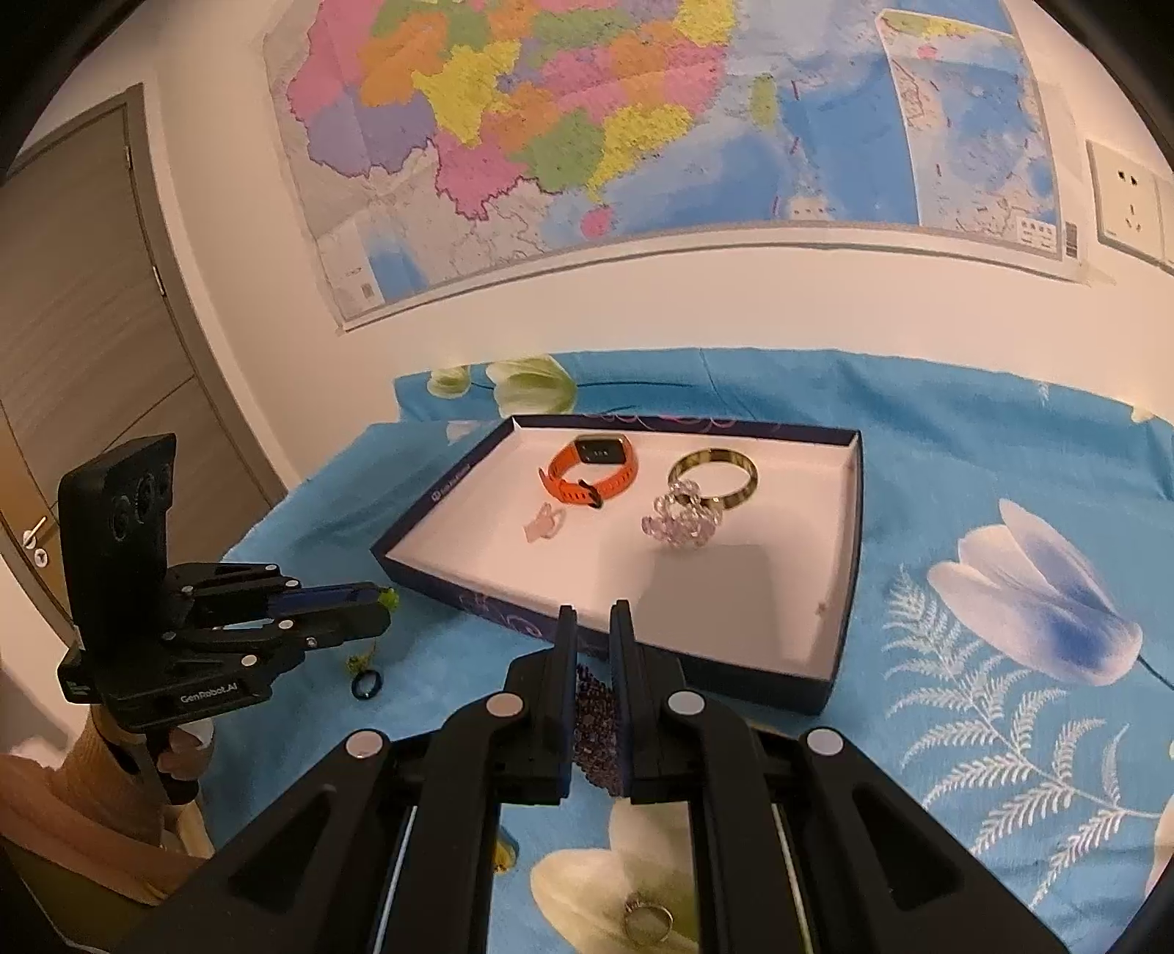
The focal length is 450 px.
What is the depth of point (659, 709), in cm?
7.8
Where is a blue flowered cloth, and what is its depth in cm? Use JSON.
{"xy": [952, 693], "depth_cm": 14.0}
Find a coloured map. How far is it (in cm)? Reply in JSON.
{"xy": [454, 137], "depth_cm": 33.3}
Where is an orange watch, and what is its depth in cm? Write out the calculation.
Location: (593, 448)
Opposite edges: (554, 497), (629, 443)
Size in the image = sqrt((629 - 554)**2 + (497 - 443)**2) = 92 px
True size ~ 6.9 cm
Depth = focal length * true size / size in the image = 450 * 6.9 / 92 = 33.8 cm
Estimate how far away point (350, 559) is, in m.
0.343
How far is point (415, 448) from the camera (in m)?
0.482
